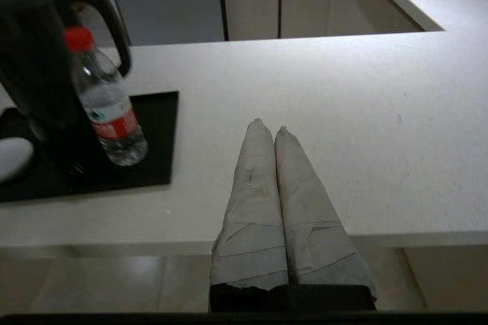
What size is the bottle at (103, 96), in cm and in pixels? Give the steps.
Physical span ≈ 21.2 cm
Endpoints: (74, 27), (133, 164)
Apparent span = sqrt((133 - 74)^2 + (164 - 27)^2) = 149 px
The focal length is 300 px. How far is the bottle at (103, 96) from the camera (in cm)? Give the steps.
Depth = focal length * physical span / apparent span = 300 * 21.2 / 149 = 42.7 cm
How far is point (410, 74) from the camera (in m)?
0.656
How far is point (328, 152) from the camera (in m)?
0.499
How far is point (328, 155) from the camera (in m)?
0.494
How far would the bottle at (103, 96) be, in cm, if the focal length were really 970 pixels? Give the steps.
Depth = focal length * physical span / apparent span = 970 * 21.2 / 149 = 138.0 cm
